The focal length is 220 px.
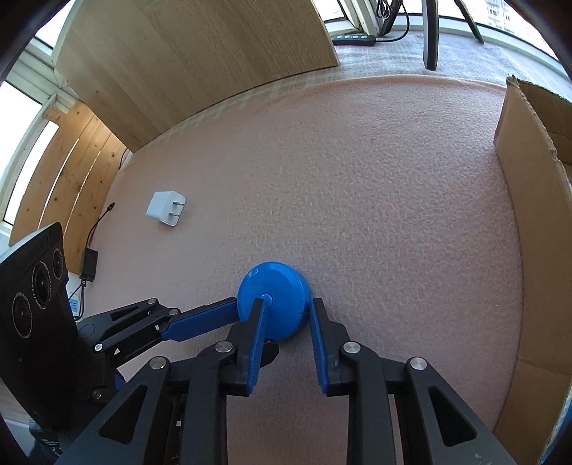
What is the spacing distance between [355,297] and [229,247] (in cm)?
10.6

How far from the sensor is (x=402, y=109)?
140mm

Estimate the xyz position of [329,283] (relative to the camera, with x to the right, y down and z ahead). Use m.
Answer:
(0.026, 0.021, 0.130)

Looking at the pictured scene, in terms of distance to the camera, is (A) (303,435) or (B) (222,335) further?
(B) (222,335)

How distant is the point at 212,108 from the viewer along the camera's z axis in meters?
0.292

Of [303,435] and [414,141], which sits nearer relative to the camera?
[303,435]

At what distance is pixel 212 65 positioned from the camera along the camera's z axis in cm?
22.3

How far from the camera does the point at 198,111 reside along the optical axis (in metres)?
0.312

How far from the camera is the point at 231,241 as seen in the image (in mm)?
176

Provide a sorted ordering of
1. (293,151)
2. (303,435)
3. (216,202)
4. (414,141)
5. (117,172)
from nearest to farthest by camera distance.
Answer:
(303,435) → (414,141) → (293,151) → (216,202) → (117,172)

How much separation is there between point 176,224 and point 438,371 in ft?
0.872

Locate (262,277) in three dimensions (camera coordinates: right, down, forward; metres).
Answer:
(-0.015, 0.017, 0.132)

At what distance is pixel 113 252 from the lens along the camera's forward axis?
12.20 inches

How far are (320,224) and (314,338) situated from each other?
0.078 metres

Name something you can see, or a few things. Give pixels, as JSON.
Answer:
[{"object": "wooden panel", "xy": [200, 60]}]

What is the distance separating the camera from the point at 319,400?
0.110 meters

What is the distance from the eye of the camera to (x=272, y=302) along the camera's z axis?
12.5cm

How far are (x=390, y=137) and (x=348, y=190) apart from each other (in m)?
0.058
